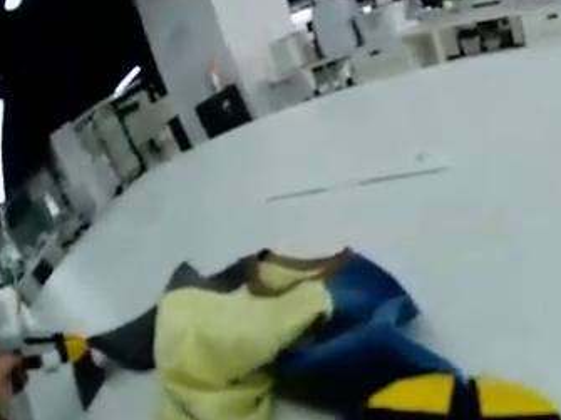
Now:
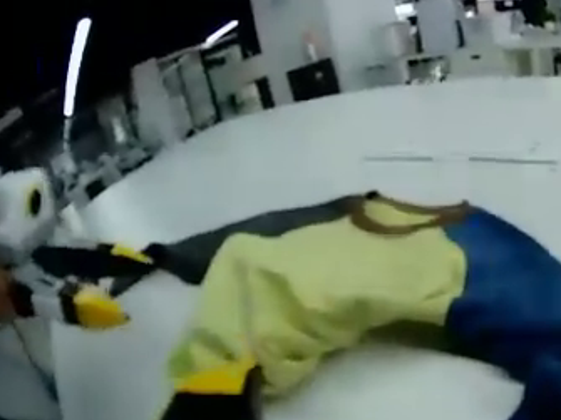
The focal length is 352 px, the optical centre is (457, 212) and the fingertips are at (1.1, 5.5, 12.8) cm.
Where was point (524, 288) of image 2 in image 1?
[387, 328]
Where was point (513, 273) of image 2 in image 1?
[377, 317]
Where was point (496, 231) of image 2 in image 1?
[366, 277]
